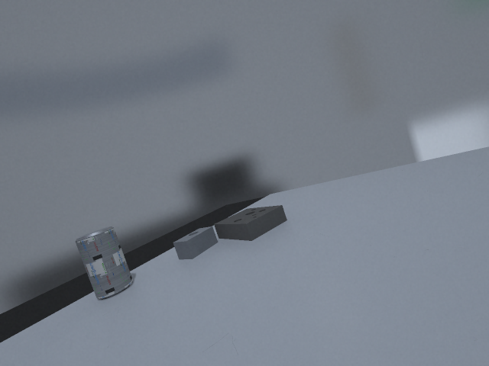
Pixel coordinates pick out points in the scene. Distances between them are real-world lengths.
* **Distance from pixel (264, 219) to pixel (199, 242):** 15 centimetres
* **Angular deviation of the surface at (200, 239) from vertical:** 0 degrees
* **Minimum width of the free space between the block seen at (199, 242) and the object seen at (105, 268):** 10 centimetres
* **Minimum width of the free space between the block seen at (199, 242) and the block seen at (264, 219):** 2 centimetres
